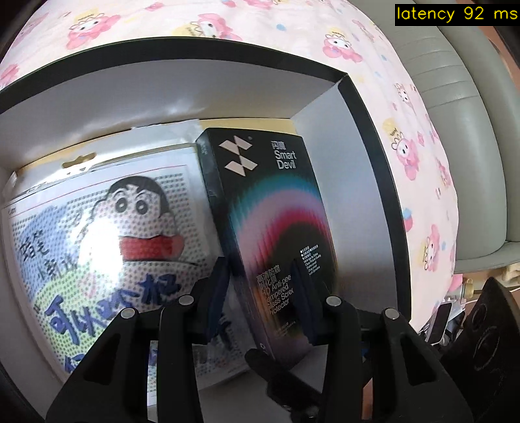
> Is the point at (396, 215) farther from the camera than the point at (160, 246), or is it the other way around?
point at (396, 215)
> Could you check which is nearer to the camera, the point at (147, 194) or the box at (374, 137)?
point at (147, 194)
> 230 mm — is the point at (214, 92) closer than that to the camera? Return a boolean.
true
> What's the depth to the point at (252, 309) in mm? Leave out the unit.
120
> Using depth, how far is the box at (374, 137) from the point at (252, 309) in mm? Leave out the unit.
161
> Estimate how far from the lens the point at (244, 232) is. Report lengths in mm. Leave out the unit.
122
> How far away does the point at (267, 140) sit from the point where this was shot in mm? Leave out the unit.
147
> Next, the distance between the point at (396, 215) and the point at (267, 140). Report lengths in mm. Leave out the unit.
122
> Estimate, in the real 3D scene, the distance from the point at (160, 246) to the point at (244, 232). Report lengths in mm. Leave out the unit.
52
